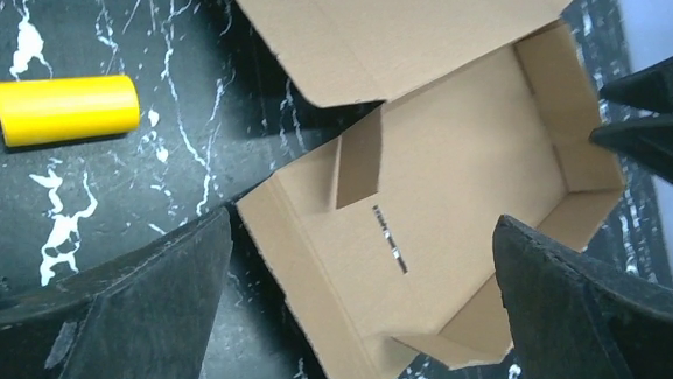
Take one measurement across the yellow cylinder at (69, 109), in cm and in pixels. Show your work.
Actual size ≈ 3.0 cm
Edge pixels: (67, 79), (71, 139)
Size in pixels = sqrt((71 - 67)^2 + (139 - 79)^2) = 60 px
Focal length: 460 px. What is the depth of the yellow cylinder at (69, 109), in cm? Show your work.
Distance = focal length * actual size / size in pixels = 460 * 3.0 / 60 = 23.0 cm
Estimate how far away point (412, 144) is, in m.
0.382
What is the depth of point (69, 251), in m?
0.232
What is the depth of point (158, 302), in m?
0.099
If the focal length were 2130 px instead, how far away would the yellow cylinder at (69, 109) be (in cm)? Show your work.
Distance = focal length * actual size / size in pixels = 2130 * 3.0 / 60 = 106.5 cm
